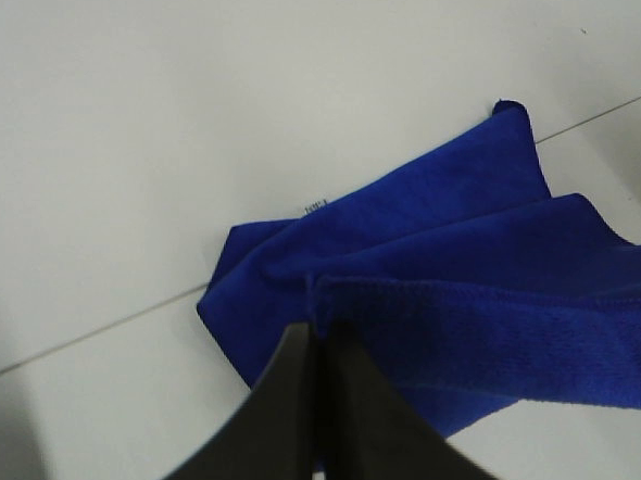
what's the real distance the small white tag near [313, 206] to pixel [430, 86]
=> Approximately 18.0 centimeters.
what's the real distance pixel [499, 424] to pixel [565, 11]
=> Approximately 44.0 centimeters.
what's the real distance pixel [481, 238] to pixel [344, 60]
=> Approximately 23.1 centimeters.
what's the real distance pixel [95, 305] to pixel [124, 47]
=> Approximately 27.1 centimeters.
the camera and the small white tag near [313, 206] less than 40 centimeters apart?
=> no
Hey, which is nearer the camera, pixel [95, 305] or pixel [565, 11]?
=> Pixel [95, 305] is the nearer one.
